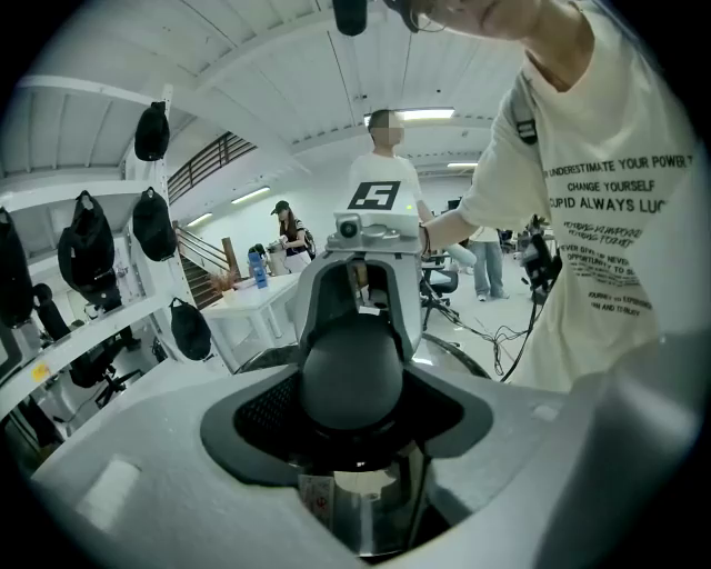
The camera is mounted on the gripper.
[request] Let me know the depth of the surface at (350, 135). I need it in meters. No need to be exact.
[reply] 2.4
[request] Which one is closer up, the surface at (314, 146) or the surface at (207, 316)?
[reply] surface at (207, 316)
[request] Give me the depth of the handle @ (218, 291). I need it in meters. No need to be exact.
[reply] 1.1
